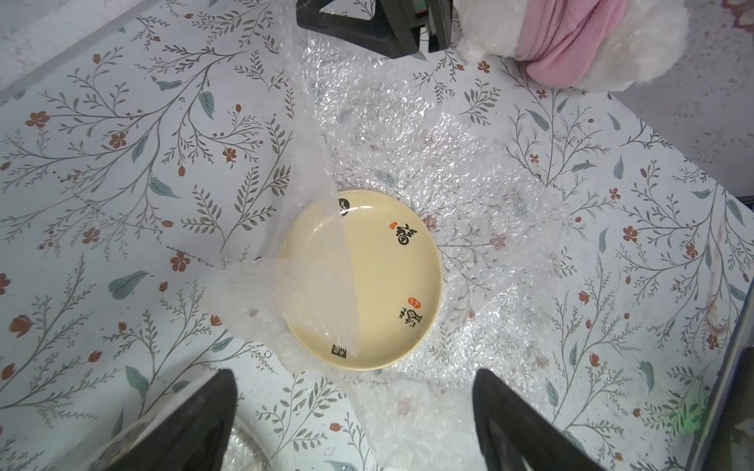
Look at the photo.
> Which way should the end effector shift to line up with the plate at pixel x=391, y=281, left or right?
right
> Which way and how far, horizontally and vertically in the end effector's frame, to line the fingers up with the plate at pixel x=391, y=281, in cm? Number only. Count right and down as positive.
(3.1, 6.4)
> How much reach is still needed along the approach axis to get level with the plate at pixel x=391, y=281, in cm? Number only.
14.3
